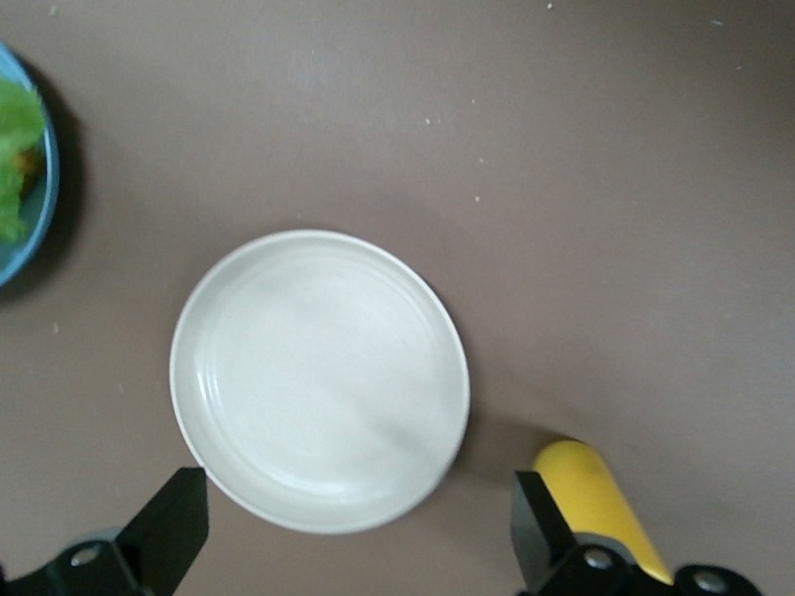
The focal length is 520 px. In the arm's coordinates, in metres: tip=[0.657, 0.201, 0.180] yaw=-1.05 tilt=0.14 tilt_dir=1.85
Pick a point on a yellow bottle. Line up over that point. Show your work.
Yellow bottle: pixel (595, 505)
Spot straight below the gripper: (415, 361)
Error right in the picture ≈ 0.098 m
Error up in the picture ≈ -0.058 m
Picture right, in the arm's axes = (cos(yaw), sin(yaw)) = (cos(-1.05), sin(-1.05)) = (0.498, -0.867)
Picture up, in the arm's axes = (-sin(yaw), cos(yaw)) = (0.867, 0.498)
Move = error right * picture right + error up * picture up = 0.098 * (0.498, -0.867) + (-0.058) * (0.867, 0.498) = (-0.001, -0.114) m
Goal = tip + move = (0.657, 0.201) + (-0.001, -0.114) = (0.656, 0.087) m
Distance to move = sqrt((-0.001)^2 + (-0.114)^2) = 0.114 m
Lined up to begin with (within 0.02 m)? 0.114 >= 0.02, so no
